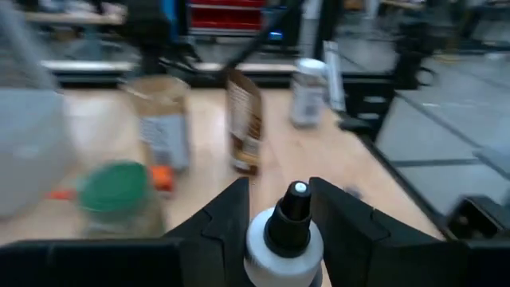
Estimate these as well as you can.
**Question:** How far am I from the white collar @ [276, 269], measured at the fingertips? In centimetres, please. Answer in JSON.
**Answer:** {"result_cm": 3.6}

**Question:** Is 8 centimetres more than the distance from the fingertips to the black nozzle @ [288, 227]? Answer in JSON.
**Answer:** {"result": true}

